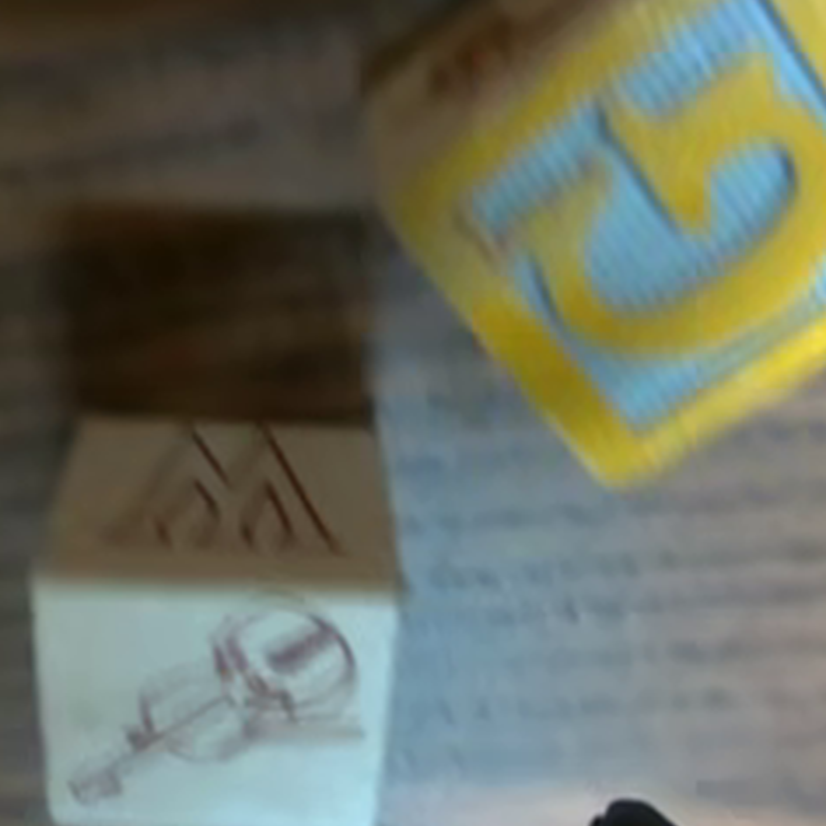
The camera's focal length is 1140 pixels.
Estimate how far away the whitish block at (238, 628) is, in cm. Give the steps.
True span ~ 2.9 cm
Endpoints: (35, 621), (392, 635)
Apparent span = sqrt((392 - 35)**2 + (635 - 621)**2) = 357 px
Distance from the camera = focal length * true span / apparent span = 1140 * 2.9 / 357 = 9.3 cm
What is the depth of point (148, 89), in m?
0.102
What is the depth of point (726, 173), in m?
0.073
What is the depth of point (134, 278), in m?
0.111
